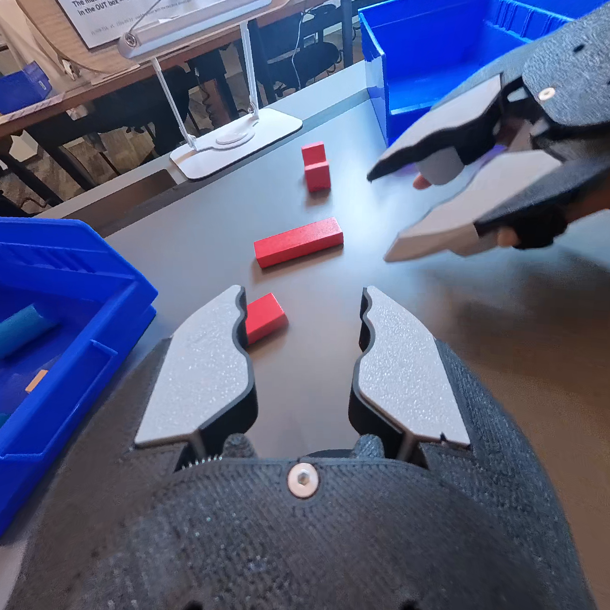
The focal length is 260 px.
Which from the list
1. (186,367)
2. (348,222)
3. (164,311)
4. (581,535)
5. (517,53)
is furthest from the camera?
(348,222)

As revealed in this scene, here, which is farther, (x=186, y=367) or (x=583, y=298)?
(x=583, y=298)

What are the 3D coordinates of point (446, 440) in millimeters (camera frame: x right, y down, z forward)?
(34, 32, 61)

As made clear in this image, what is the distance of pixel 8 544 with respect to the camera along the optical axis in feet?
0.547

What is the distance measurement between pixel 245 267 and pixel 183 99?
7.249 feet

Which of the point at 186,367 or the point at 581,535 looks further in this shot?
the point at 581,535

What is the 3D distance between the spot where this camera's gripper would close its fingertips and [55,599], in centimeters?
12.4

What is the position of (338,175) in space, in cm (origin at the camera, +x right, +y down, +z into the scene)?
(4.5, -17.4, 34.2)

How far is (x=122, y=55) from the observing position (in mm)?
308

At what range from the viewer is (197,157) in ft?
1.501

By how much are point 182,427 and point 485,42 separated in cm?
66.5

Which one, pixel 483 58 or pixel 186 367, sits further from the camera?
pixel 483 58

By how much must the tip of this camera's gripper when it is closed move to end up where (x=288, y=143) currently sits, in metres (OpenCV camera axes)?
(-0.028, -0.262, 0.283)

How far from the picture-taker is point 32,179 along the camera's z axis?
4.631ft

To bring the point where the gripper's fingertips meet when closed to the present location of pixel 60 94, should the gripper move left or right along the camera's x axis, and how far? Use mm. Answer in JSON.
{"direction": "left", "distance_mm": 1102}

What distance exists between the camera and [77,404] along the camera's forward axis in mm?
185

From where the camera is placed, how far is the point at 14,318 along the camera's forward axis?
9.84 inches

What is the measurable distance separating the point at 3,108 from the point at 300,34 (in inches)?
66.06

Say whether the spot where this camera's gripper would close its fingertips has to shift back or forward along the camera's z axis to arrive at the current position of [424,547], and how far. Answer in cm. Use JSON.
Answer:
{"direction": "back", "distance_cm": 10.3}

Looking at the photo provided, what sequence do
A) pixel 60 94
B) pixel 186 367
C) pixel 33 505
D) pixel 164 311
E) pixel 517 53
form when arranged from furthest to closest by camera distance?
pixel 60 94, pixel 164 311, pixel 33 505, pixel 517 53, pixel 186 367

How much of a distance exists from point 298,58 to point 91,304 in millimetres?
2257

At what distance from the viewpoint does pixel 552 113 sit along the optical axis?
12.4 centimetres

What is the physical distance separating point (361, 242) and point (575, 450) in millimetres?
209

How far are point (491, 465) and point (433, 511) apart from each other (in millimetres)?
21

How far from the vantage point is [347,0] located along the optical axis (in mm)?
589

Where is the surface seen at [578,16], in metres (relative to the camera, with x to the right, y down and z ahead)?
(0.294, -0.311, 0.276)

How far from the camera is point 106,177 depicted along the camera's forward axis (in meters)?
2.457
